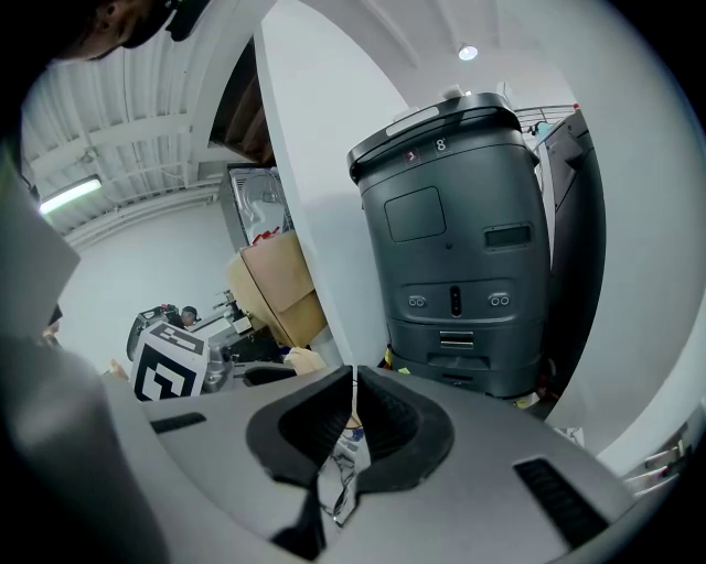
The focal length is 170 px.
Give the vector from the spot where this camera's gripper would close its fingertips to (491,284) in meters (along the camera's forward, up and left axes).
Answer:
(0.246, 0.049, -0.353)

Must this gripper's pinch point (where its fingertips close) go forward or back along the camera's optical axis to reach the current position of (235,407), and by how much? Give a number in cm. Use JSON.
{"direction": "back", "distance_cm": 6.1}

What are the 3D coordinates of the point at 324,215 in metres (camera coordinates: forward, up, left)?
(0.612, 0.263, 0.116)

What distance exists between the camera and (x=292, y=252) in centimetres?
62.8

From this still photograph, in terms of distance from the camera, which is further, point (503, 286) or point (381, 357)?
point (381, 357)

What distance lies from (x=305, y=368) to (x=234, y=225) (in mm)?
1571

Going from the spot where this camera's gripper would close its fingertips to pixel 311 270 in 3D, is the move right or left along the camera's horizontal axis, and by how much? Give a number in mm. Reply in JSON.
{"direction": "left", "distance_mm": 165}

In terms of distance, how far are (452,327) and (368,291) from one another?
1.384ft

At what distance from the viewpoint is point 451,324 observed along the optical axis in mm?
447

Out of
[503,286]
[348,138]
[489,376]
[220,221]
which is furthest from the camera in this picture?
[220,221]

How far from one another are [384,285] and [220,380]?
52.4 centimetres

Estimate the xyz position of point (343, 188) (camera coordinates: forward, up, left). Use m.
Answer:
(0.688, 0.424, 0.050)

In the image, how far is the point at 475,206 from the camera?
0.317m

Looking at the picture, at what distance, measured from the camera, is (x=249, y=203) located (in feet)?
3.768

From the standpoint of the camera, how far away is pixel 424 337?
20.52 inches

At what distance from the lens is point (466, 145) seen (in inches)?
10.82

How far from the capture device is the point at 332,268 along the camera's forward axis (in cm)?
63.6

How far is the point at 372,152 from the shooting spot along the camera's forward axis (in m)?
0.363

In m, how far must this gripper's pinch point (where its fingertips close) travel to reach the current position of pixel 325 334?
0.961

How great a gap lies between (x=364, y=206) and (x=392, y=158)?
18.4 centimetres

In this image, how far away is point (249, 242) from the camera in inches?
45.80

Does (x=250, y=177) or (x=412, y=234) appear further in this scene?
(x=250, y=177)

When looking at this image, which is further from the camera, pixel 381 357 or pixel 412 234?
pixel 381 357

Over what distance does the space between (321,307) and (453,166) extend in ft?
2.290

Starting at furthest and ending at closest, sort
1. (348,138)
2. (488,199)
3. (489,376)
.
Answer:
1. (348,138)
2. (489,376)
3. (488,199)

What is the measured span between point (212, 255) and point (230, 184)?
6.162 ft

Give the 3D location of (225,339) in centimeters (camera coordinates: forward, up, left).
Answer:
(58.7, -24.3, 55.2)
